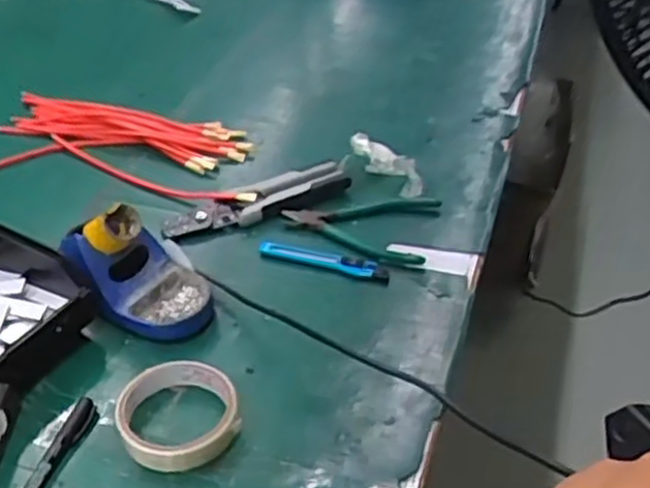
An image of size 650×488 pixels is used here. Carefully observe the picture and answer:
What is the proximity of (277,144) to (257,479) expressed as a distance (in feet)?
1.463

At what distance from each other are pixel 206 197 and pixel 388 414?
31.9 cm

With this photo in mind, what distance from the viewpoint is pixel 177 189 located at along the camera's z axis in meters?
0.804

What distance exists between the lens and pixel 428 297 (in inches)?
26.74

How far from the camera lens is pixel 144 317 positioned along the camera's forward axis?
25.52 inches

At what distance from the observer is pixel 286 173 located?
0.804 m

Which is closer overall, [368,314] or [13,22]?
[368,314]

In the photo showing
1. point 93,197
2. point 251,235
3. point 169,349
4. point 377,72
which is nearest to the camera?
point 169,349

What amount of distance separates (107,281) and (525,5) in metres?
0.868

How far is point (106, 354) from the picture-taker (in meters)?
0.638

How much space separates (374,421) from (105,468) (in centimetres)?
19.7

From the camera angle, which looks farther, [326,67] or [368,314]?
[326,67]

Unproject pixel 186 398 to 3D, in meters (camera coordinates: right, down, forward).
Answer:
(-0.107, 0.119, 0.591)

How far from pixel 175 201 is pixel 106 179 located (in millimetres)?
93

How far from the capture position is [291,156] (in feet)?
2.795

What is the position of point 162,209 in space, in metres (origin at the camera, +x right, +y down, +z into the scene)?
(-0.168, -0.036, 0.792)

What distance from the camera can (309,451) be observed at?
0.552m

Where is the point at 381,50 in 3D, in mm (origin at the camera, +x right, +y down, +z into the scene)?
(78, -267, 1080)

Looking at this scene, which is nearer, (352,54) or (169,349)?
(169,349)

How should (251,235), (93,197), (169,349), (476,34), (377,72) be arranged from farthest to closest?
(476,34), (377,72), (93,197), (251,235), (169,349)

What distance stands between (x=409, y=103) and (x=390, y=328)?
1.317 feet

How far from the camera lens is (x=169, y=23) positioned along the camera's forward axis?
45.93 inches

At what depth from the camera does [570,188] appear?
1.568 m
